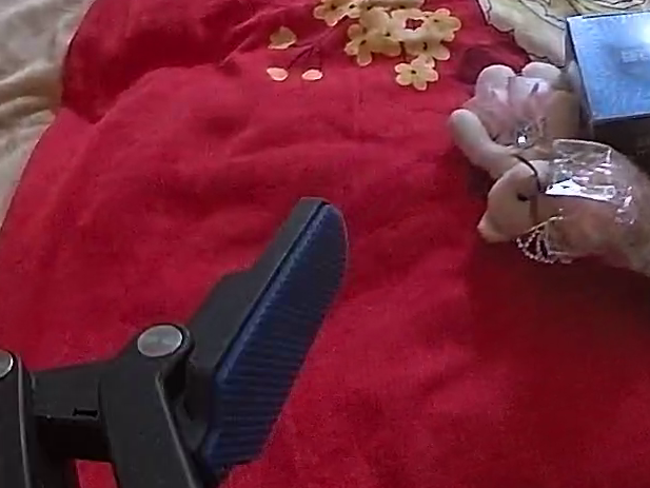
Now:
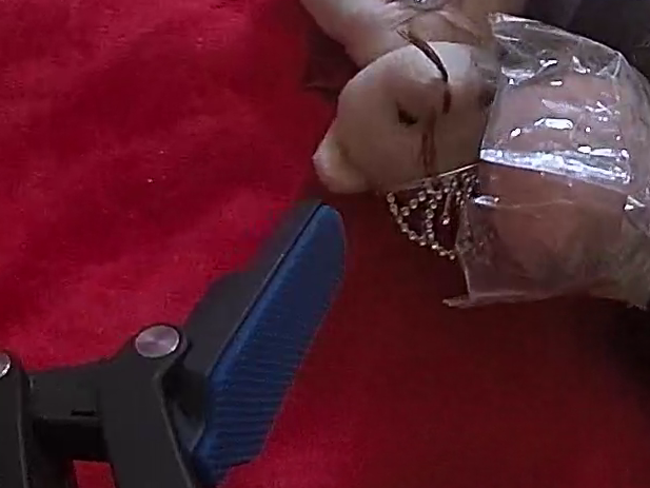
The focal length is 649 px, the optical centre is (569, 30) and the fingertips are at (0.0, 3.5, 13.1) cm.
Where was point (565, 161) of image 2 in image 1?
[586, 194]
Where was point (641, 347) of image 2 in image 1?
out of view
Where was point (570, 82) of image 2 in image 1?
[585, 161]
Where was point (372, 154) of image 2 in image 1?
[507, 219]
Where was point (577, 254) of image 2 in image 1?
[597, 236]
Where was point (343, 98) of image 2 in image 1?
[490, 195]
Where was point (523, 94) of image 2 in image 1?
[567, 170]
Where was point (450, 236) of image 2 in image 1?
[547, 250]
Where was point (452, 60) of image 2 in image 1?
[540, 166]
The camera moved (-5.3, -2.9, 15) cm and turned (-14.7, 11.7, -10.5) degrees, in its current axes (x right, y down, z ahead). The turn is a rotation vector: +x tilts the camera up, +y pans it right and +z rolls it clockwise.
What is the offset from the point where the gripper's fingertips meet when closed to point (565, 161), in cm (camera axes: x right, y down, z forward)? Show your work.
Match in image 1: (586, 194)
Lens distortion: small
Without the rotation = (586, 194) rotated by (14.7, -11.7, 10.5) degrees = (439, 14)
Disparity in y = 14 - 161 = -147 px
Pixels from centre = 14 - 30 = -16 px
Depth = (focal length * move down - pixels from centre * move ahead) / disparity = (649 * (-2.9) - (-16) * 15) / (-147) = (-1882.1 - (-240)) / (-147) = -1642.1 / (-147) = 11.2 cm
Right of the camera = (x - centre x) * depth / focal length = (565 - 569) * 11.2 / 649 = -0.1 cm
Down from the camera = (y - centre y) * depth / focal length = (161 - 30) * 11.2 / 649 = 2.3 cm
Offset = (right, down, depth) - fingertips = (-0.1, 2.3, 11.2) - (0.0, 3.5, 13.1) = (-0.1, -1.2, -1.9) cm
Between the fingers? maybe
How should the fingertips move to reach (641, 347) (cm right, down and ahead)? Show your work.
Match in image 1: out of view, so can't triangulate
Estimated depth: about 16.0 cm
Right of the camera: about 1.9 cm
Down from the camera: about 8.6 cm
Offset = (right, down, depth) - fingertips = (1.9, 8.6, 16.0) - (0.0, 3.5, 13.1) = (1.9, 5.1, 2.9) cm
Between the fingers? no
